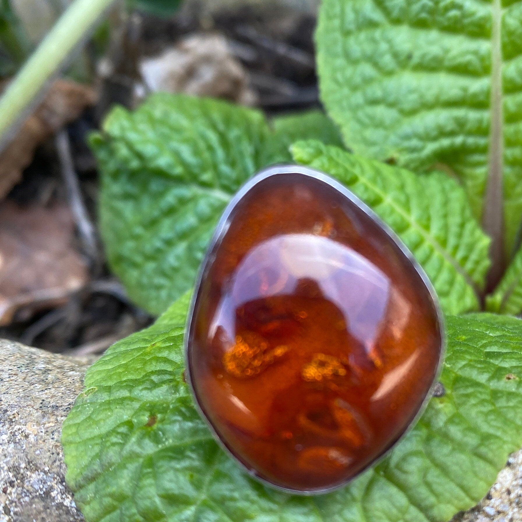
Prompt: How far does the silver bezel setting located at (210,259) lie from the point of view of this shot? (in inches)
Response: 3.6 inches

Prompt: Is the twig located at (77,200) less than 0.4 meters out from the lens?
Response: Yes

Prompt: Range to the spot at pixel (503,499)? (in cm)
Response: 10.2 centimeters

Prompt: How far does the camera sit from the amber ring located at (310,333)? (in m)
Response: 0.090 meters

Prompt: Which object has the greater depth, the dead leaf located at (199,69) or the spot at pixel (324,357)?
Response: The dead leaf located at (199,69)

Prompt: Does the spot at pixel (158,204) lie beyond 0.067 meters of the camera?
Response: Yes

